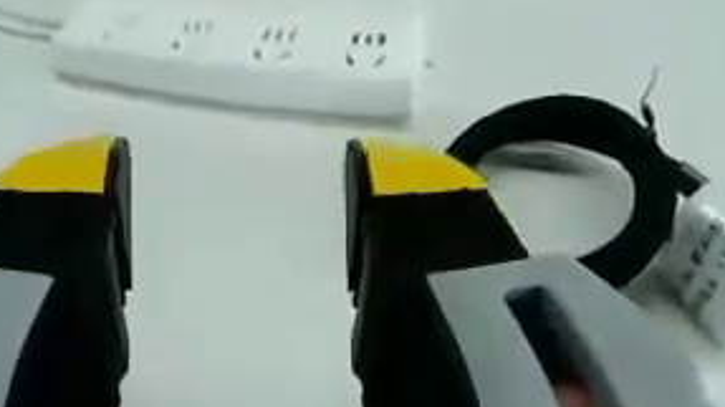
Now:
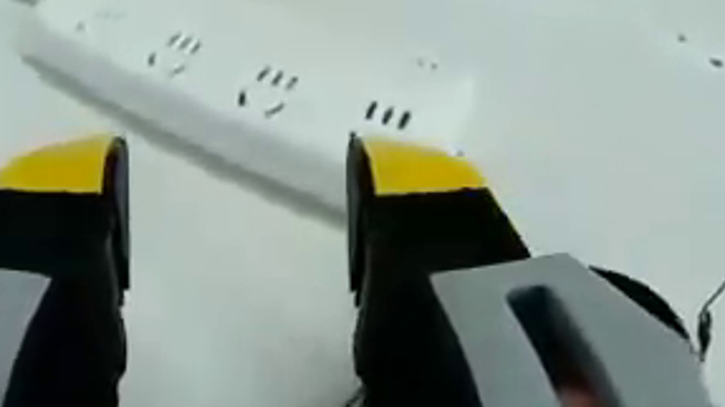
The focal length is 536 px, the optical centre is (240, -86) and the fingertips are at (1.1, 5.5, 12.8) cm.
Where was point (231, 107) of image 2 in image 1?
[249, 62]
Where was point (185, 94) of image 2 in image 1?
[208, 64]
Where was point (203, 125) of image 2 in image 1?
[230, 82]
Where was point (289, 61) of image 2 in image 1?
[285, 21]
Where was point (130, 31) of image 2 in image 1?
[149, 29]
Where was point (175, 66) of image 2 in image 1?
[196, 45]
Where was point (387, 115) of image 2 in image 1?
[368, 39]
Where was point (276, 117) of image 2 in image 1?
[285, 62]
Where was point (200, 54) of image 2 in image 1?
[214, 31]
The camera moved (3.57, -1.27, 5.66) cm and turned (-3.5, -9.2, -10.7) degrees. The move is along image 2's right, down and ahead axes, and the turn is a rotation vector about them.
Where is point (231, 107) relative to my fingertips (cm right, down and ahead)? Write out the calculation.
Same point in image 1: (249, 62)
Lens distortion: small
Corrected for the turn = (249, 62) rotated by (3.5, 9.2, 10.7) degrees = (310, 36)
Parallax in x = 310 - 231 = 79 px
Pixels from centre = 310 - 240 = 70 px
Depth = (focal length * move right - pixels from centre * move ahead) / parallax = (536 * 3.57 - 70 * 5.66) / 79 = (1913.52 - 396.2) / 79 = 1517.32 / 79 = 19.2 cm
Right of the camera ~ -0.3 cm
Down from the camera ~ 7.2 cm
From the fingertips = (right, down, depth) - fingertips = (-0.3, 7.2, 19.2) - (1.1, 5.5, 12.8) = (-1.4, 1.7, 6.4) cm
Between the fingers? no
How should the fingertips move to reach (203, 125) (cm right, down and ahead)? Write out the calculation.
Same point in image 1: (230, 82)
Lens distortion: small
Corrected for the turn = (230, 82) rotated by (3.5, 9.2, 10.7) degrees = (288, 51)
Parallax in x = 288 - 203 = 85 px
Pixels from centre = 288 - 240 = 48 px
Depth = (focal length * move right - pixels from centre * move ahead) / parallax = (536 * 3.57 - 48 * 5.66) / 85 = (1913.52 - 271.68) / 85 = 1641.84 / 85 = 19.3 cm
Right of the camera ~ -1.4 cm
Down from the camera ~ 8.0 cm
From the fingertips = (right, down, depth) - fingertips = (-1.4, 8.0, 19.3) - (1.1, 5.5, 12.8) = (-2.5, 2.5, 6.5) cm
Between the fingers? no
